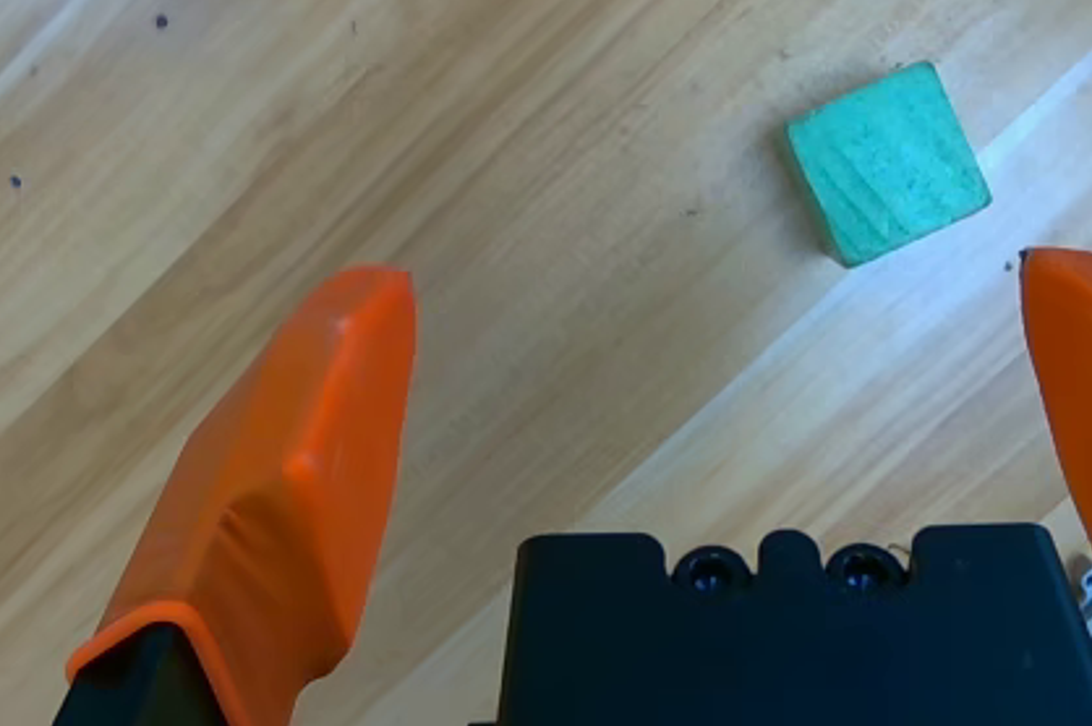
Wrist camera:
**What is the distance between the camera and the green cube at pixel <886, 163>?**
It's about 25.6 centimetres away.

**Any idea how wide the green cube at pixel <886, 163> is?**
roughly 4.0 centimetres

